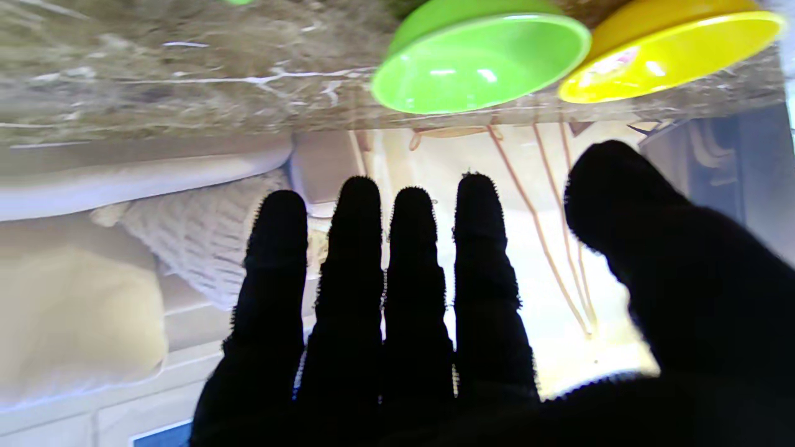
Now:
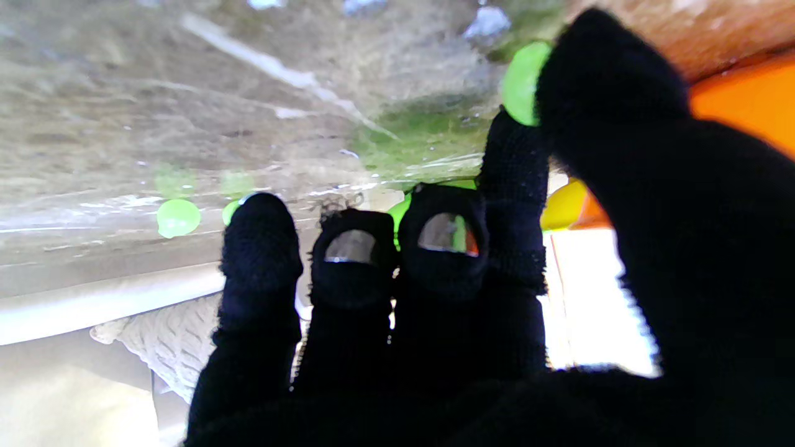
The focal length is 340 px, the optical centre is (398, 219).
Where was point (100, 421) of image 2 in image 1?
[105, 298]
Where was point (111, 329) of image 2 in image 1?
[112, 213]
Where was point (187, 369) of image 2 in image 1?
[191, 254]
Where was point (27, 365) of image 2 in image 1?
[29, 243]
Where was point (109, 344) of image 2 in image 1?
[110, 227]
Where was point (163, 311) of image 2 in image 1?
[165, 198]
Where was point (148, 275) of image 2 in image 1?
[148, 161]
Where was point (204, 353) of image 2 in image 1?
[208, 241]
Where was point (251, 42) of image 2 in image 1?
out of view
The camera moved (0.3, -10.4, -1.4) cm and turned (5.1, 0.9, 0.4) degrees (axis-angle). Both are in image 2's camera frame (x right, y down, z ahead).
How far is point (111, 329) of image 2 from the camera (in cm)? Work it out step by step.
Same point in image 1: (112, 213)
Lens distortion: small
Corrected for the turn = (112, 213) rotated by (-5.1, -0.9, -0.4) degrees = (102, 245)
Shift in y = 245 - 329 = -84 px
Pixels from centre = 245 - 219 = 26 px
Depth = (focal length × move down - pixels from centre × move ahead) / shift = (340 × (-10.4) - 26 × (-1.4)) / (-84) = (-3536 - (-36.4)) / (-84) = -3499.6 / (-84) = 41.7 cm
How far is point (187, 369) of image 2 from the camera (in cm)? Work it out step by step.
Same point in image 1: (191, 254)
Lens distortion: small
Corrected for the turn = (191, 254) rotated by (-5.1, -0.9, -0.4) degrees = (181, 287)
Shift in y = 287 - 369 = -82 px
Pixels from centre = 287 - 219 = 68 px
Depth = (focal length × move down - pixels from centre × move ahead) / shift = (340 × (-10.4) - 68 × (-1.4)) / (-82) = (-3536 - (-95.2)) / (-82) = -3440.8 / (-82) = 42.0 cm
